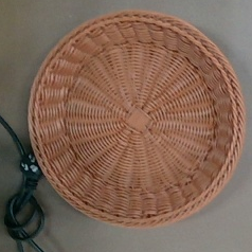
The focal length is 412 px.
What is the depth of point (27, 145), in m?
0.62
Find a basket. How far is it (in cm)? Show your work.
Position in the image: (137, 118)
Endpoints: (29, 119), (244, 119)
Size in pixels = 244 - 29 = 215 px
True size ≈ 28.9 cm
Depth = focal length · true size / size in pixels = 412 · 28.9 / 215 = 55.4 cm
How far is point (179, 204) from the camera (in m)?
0.58
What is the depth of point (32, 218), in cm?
62.8
